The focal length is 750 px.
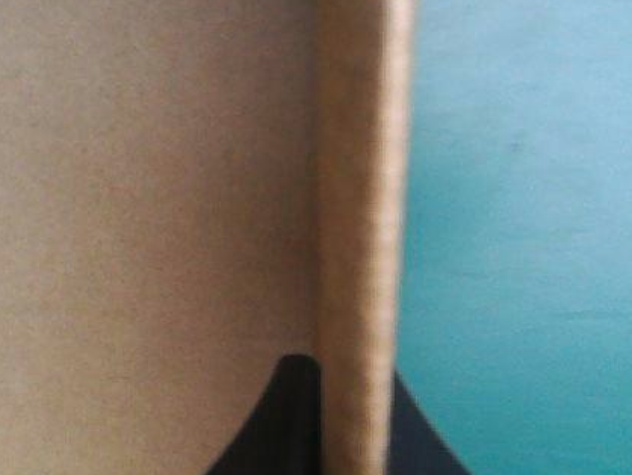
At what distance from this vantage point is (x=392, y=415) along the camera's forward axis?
9.8 cm

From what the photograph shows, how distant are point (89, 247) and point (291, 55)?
61 millimetres

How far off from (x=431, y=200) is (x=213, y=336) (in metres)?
0.060

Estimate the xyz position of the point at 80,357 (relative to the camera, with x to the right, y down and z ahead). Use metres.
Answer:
(-0.054, 0.028, 0.176)

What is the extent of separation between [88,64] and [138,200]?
0.030 m

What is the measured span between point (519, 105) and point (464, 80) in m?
0.014

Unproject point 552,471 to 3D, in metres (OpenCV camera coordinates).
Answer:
(0.061, 0.061, 0.196)

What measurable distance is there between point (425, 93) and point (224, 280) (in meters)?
0.062

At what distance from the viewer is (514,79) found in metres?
0.166

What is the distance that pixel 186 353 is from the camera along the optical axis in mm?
175

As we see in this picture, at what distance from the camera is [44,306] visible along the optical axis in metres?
0.172

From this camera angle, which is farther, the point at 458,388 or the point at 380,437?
the point at 458,388

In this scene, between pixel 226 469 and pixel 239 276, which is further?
pixel 239 276

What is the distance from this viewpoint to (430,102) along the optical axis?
0.548ft

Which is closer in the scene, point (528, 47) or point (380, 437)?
point (380, 437)

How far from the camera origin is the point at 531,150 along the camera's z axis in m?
0.171

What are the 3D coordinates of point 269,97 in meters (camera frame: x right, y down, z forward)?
(-0.010, -0.029, 0.155)

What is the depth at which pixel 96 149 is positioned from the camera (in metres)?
0.159

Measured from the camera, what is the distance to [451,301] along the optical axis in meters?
0.182

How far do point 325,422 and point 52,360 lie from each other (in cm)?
10.0

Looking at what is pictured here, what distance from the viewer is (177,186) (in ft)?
0.529
